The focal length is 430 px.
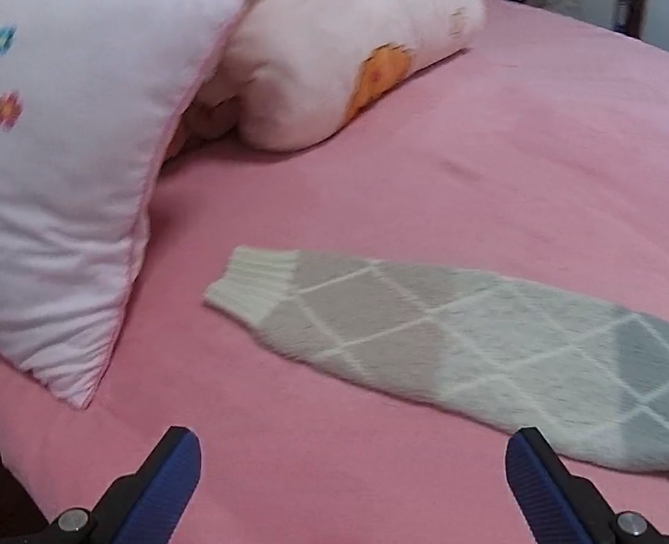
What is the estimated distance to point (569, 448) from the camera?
0.762ft

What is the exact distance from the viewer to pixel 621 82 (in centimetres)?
68.8

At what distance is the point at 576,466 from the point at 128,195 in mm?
371

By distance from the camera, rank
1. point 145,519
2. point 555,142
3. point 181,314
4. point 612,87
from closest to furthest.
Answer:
1. point 145,519
2. point 181,314
3. point 555,142
4. point 612,87

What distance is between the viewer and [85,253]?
11.45 inches

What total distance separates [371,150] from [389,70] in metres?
0.136

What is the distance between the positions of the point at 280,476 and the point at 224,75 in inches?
16.02

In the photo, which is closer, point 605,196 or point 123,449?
point 123,449

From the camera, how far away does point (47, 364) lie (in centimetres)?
29.5

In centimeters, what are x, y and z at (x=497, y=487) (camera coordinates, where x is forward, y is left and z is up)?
(22.5, -10.0, -13.0)

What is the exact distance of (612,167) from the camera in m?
0.453

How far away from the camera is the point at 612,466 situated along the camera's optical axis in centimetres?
21.7

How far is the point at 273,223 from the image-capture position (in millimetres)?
421

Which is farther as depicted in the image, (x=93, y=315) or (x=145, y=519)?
(x=93, y=315)

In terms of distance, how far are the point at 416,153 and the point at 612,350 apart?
315 millimetres

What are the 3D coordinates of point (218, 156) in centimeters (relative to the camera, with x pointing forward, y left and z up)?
(52.8, 14.9, 15.1)

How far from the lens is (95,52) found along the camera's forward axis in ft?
0.814

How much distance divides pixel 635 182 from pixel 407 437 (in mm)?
430

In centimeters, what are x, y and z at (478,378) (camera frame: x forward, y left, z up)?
(27.6, -9.9, -7.1)

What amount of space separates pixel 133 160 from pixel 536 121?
521mm

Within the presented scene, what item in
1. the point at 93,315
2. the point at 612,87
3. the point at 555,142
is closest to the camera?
the point at 93,315

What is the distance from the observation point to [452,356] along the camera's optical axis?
0.957 ft

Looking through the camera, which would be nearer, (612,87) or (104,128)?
(104,128)
